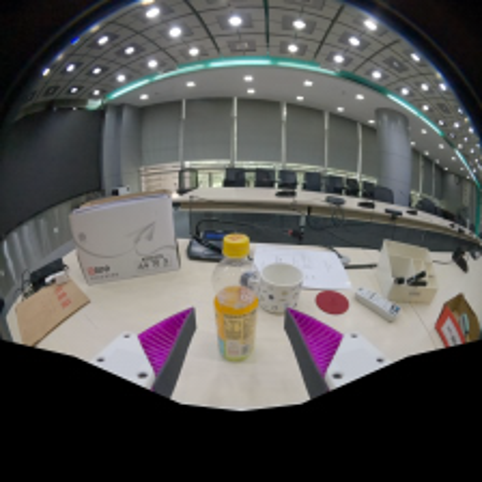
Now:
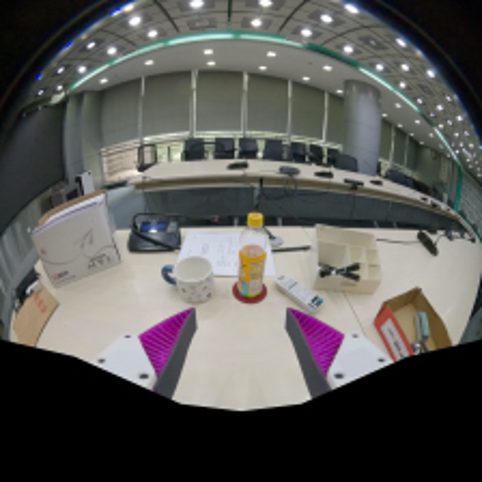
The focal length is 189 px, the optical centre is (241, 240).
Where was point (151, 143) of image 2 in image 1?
[192, 167]
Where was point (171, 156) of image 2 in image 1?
[211, 182]
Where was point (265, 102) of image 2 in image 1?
[303, 133]
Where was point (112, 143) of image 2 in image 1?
[152, 163]
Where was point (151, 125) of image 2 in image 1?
[192, 150]
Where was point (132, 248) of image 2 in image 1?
[193, 255]
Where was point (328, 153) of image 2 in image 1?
[363, 187]
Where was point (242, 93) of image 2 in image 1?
[280, 124]
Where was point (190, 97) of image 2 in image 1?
[231, 125]
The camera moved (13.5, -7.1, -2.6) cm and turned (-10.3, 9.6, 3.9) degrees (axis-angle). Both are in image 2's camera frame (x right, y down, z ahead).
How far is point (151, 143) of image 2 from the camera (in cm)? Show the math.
Same point in image 1: (192, 167)
Lens distortion: too large to triangulate
Estimated depth ≈ 402.3 cm
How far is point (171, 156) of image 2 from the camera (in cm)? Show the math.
Same point in image 1: (211, 182)
Lens distortion: too large to triangulate
Estimated depth ≈ 437.4 cm
